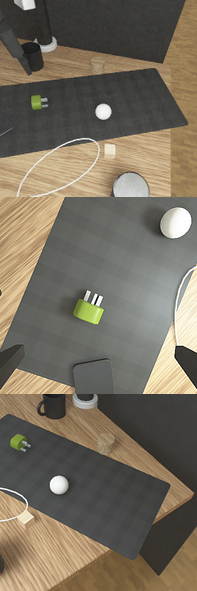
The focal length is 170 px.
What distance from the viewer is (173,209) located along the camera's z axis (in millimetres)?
265

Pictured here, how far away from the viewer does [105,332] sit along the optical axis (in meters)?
0.298

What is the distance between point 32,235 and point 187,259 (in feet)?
0.904

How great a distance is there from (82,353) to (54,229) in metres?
0.214

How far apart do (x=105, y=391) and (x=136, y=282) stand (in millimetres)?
197

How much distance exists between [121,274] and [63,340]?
0.152 meters

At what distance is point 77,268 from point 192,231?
221 millimetres

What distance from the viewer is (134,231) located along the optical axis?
29.6 cm

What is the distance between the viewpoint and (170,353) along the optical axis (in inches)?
12.43

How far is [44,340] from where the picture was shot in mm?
285

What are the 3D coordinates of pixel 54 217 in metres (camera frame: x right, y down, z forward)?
(-0.073, -0.127, 0.279)

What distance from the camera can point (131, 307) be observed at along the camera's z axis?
0.301 meters

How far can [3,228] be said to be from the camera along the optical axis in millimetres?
270

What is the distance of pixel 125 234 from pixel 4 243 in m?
0.198

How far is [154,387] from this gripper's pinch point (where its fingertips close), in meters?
0.254

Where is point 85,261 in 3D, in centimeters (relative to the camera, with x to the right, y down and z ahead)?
(-2.1, -5.8, 28.8)

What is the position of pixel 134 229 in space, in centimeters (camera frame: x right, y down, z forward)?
(6.3, -11.6, 29.6)

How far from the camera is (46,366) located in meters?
0.288

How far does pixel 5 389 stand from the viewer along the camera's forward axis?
282 mm
